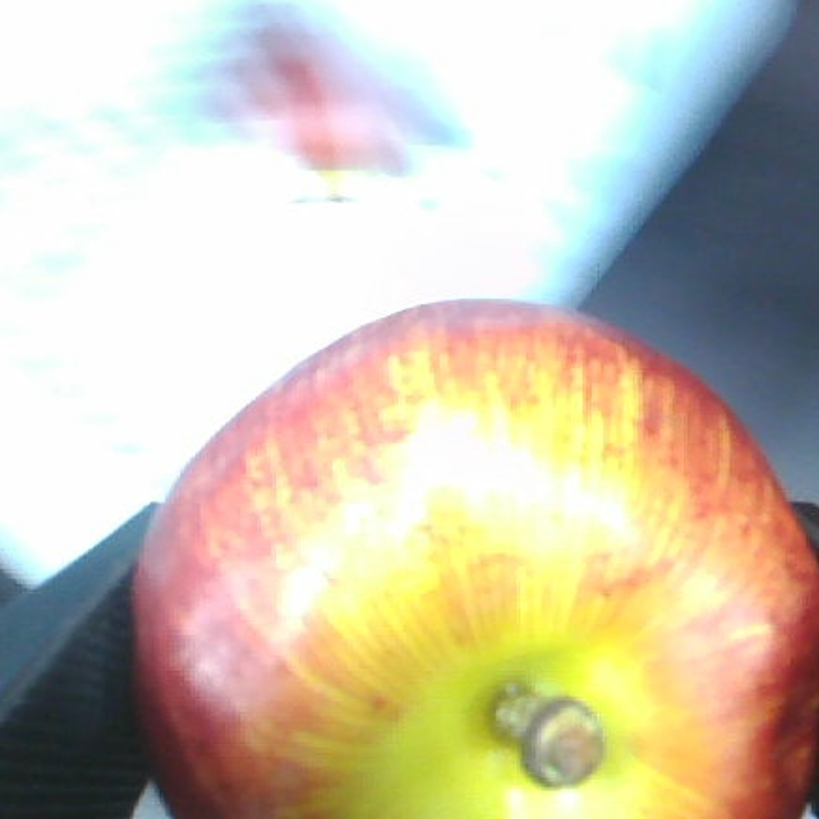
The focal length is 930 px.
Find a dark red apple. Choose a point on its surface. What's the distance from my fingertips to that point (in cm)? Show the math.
Where the fingertips would meet: at (482, 568), depth: about 12.0 cm
Dark red apple: at (487, 573), depth: about 9.0 cm
Forward = object depth - fingertip depth = 9.0 - 12.0 = -3.0 cm
Right of the fingertips: about 0.0 cm
Down from the fingertips: about -0.7 cm
Total distance = sqrt(forward^2 + right^2 + down^2) = sqrt((-3.0)^2 + 0.0^2 + (-0.7)^2) = 3.1 cm
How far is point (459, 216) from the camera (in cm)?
37.7
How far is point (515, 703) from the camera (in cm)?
9.0
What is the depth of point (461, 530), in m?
0.09
